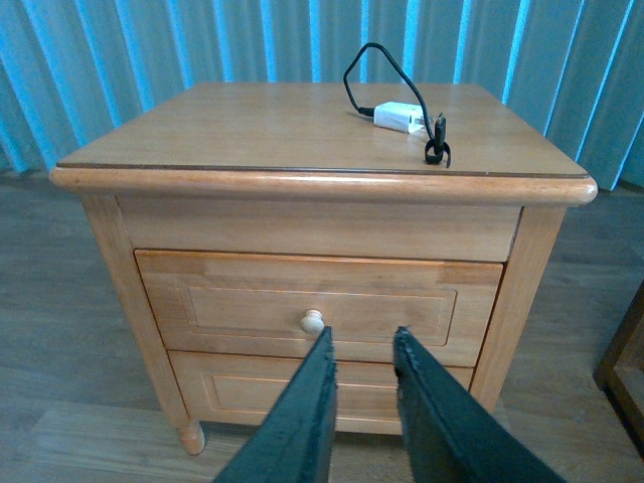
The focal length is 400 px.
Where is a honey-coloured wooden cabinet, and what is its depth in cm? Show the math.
Location: (322, 211)
Edges: (112, 278), (558, 233)
Apparent size = sqrt((558 - 112)**2 + (278 - 233)**2) = 448 px
True size ~ 44.6 cm
Distance from the camera = focal length * true size / apparent size = 400 * 44.6 / 448 = 39.8 cm
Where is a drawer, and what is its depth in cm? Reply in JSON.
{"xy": [320, 307], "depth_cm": 42.7}
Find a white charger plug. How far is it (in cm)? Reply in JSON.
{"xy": [399, 118], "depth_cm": 42.8}
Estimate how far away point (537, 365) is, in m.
0.788
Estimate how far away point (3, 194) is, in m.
1.498
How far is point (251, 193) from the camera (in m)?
0.348
